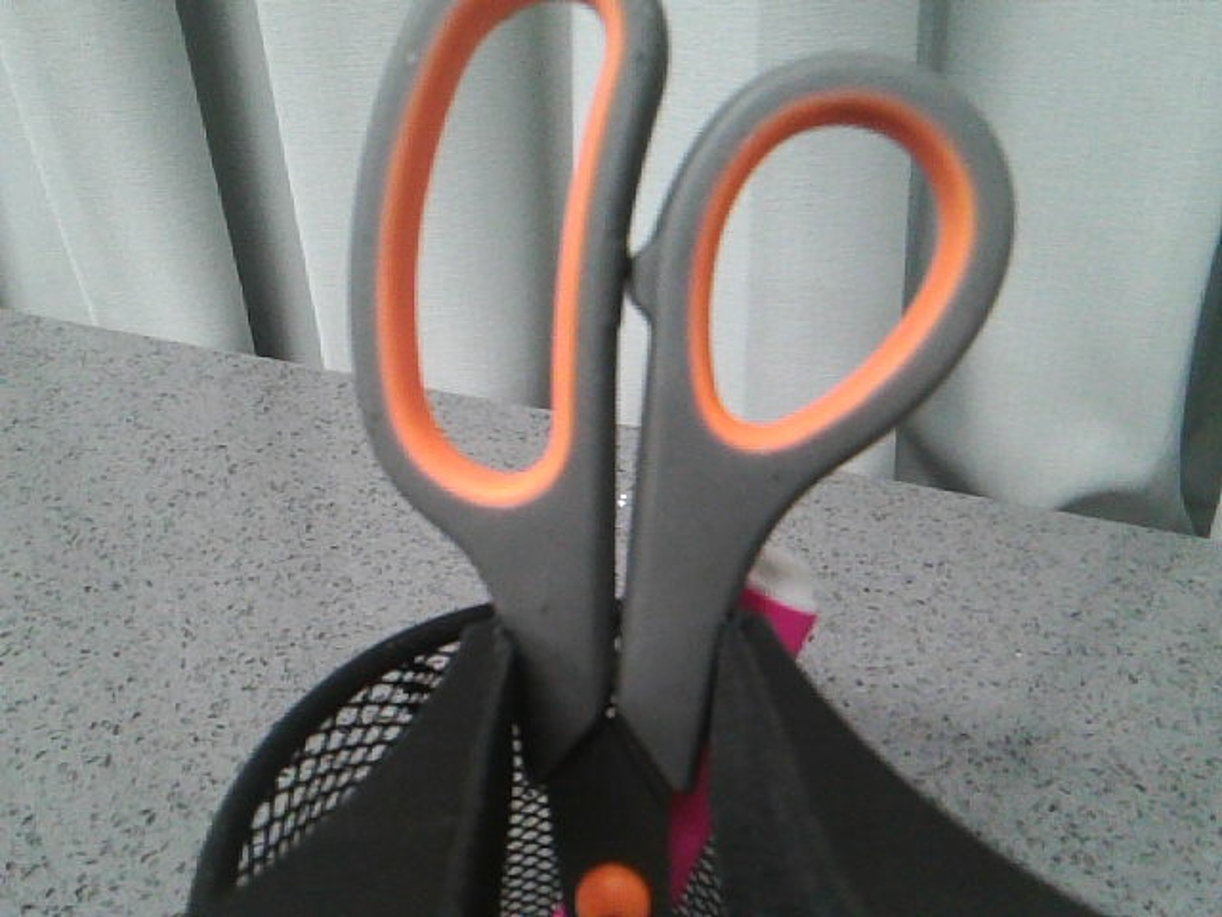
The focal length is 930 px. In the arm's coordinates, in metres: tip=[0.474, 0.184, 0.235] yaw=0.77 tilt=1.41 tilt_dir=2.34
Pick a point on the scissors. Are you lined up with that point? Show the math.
Scissors: at (684, 488)
Going straight down, the gripper lands at: (623, 693)
Offset right in the picture ≈ 0.006 m
Offset up in the picture ≈ -0.003 m
Picture right, in the arm's axes = (cos(yaw), sin(yaw)) = (cos(0.77), sin(0.77)) = (0.718, 0.696)
Picture up, in the arm's axes = (-sin(yaw), cos(yaw)) = (-0.696, 0.718)
Move = offset right × picture right + offset up × picture up = 0.006 × (0.718, 0.696) + (-0.003) × (-0.696, 0.718) = (0.006, 0.002) m
Target = tip + move = (0.474, 0.184) + (0.006, 0.002) = (0.480, 0.186) m
Distance to move = √(0.006² + 0.002²) = 0.006 m
Lined up (within 0.02 m)? 0.006 < 0.02, so yes
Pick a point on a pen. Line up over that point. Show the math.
Pen: at (776, 612)
Going straight down, the gripper lands at: (623, 693)
Offset right in the picture ≈ 0.019 m
Offset up in the picture ≈ 0.007 m
Picture right, in the arm's axes = (cos(yaw), sin(yaw)) = (cos(0.77), sin(0.77)) = (0.718, 0.696)
Picture up, in the arm's axes = (-sin(yaw), cos(yaw)) = (-0.696, 0.718)
Move = offset right × picture right + offset up × picture up = 0.019 × (0.718, 0.696) + 0.007 × (-0.696, 0.718) = (0.009, 0.018) m
Target = tip + move = (0.474, 0.184) + (0.009, 0.018) = (0.483, 0.202) m
Distance to move = √(0.009² + 0.018²) = 0.02012 m
Lined up before the move (within 0.02 m)? 0.02012 ≥ 0.02, so no
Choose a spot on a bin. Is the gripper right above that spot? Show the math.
Bin: at (323, 765)
Going straight down, the gripper lands at: (623, 693)
Offset right in the picture ≈ -0.045 m
Offset up in the picture ≈ 0.012 m, after correcting for the viewing angle (in raw pixels, the point is below the landing spot)
Picture right, in the arm's axes = (cos(yaw), sin(yaw)) = (cos(0.77), sin(0.77)) = (0.718, 0.696)
Picture up, in the arm's axes = (-sin(yaw), cos(yaw)) = (-0.696, 0.718)
Move = offset right × picture right + offset up × picture up = -0.045 × (0.718, 0.696) + 0.012 × (-0.696, 0.718) = (-0.041, -0.023) m
Target = tip + move = (0.474, 0.184) + (-0.041, -0.023) = (0.433, 0.161) m
Distance to move = √((-0.041)² + (-0.023)²) = 0.047 m
Lined up (within 0.02 m)? 0.047 ≥ 0.02, so no
